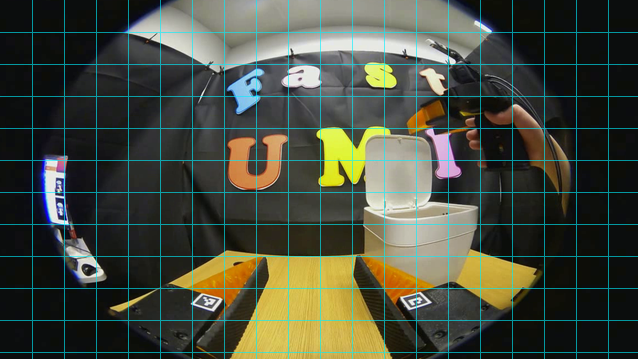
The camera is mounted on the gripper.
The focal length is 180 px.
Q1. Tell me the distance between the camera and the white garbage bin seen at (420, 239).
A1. around 20.3 cm

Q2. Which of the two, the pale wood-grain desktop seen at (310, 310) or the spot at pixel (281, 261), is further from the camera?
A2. the spot at pixel (281, 261)

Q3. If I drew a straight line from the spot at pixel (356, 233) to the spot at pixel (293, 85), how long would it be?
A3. around 87.6 cm

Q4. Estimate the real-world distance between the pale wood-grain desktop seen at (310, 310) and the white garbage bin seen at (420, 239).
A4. around 29.1 cm

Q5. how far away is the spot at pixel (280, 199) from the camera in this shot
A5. around 73.6 cm

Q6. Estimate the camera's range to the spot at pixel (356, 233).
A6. around 71.4 cm

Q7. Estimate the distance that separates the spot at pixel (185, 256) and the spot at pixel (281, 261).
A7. around 51.5 cm

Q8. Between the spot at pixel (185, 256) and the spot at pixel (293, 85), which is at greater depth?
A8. the spot at pixel (293, 85)

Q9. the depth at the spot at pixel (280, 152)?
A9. around 76.8 cm

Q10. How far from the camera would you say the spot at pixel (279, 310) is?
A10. around 27.8 cm

